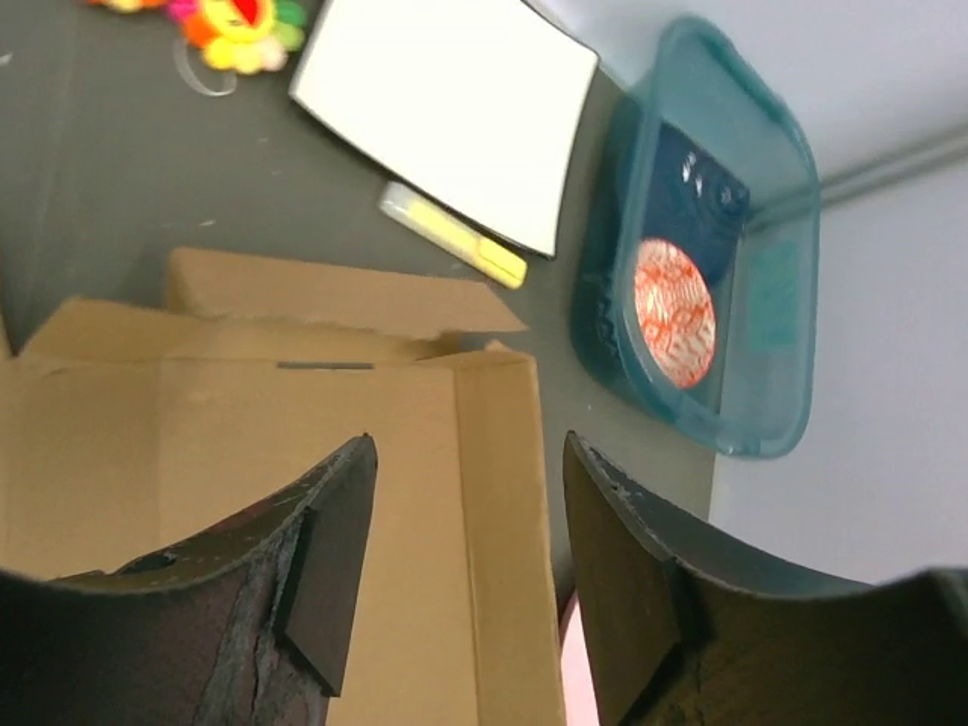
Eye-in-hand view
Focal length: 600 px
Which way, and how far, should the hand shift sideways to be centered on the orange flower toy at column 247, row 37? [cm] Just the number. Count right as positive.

-13.3

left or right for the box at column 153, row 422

left

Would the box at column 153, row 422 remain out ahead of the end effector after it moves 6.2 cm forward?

yes

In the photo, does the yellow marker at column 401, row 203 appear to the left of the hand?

yes

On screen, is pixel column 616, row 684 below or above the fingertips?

below

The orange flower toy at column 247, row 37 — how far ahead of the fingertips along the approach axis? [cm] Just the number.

28.7

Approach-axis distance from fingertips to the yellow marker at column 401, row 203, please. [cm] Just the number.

25.6

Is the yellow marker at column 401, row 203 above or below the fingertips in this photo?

above

